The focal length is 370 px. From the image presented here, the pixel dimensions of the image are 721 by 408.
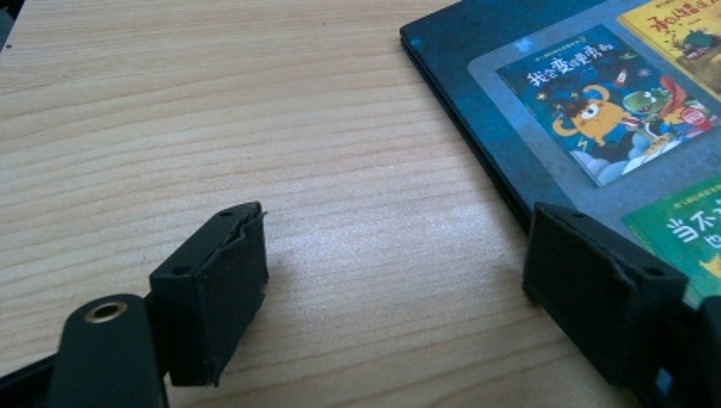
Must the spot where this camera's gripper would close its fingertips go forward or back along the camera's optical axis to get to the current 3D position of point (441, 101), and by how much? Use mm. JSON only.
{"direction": "forward", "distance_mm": 24}

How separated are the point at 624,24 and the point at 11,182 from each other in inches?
8.41

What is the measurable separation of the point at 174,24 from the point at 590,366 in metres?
0.197

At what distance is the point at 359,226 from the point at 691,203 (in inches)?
3.57

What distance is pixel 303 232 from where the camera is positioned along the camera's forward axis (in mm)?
111

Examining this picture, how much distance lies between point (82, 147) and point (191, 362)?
103 millimetres

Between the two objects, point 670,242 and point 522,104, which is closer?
point 670,242

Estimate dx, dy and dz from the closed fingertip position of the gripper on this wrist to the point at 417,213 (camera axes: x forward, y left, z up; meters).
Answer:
(0.001, -0.008, 0.005)

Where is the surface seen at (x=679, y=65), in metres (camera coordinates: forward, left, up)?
(0.116, -0.101, 0.044)

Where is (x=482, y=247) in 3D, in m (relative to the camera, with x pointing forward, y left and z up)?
(0.109, -0.035, -0.012)

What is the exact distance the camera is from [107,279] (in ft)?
0.342

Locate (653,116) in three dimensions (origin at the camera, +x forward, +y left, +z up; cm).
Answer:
(11.1, -8.9, 2.7)

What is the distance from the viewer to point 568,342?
0.096 m

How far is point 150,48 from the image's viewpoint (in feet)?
0.503

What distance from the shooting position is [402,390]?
9.0 centimetres

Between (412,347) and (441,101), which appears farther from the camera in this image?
(441,101)

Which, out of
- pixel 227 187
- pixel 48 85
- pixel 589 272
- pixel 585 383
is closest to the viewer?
pixel 589 272

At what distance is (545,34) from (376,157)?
0.250 ft

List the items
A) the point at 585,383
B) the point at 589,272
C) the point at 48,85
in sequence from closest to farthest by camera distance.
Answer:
the point at 589,272 → the point at 585,383 → the point at 48,85

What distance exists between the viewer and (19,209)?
0.380ft

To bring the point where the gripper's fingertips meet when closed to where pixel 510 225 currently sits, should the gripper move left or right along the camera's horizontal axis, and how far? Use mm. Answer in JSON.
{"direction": "right", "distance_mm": 36}

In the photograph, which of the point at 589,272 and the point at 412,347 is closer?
the point at 589,272

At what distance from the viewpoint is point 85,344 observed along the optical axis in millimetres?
54

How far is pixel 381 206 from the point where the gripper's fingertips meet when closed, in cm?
0.8

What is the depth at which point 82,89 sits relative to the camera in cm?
14.2

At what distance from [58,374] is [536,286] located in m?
0.093

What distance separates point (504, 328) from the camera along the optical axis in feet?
0.319
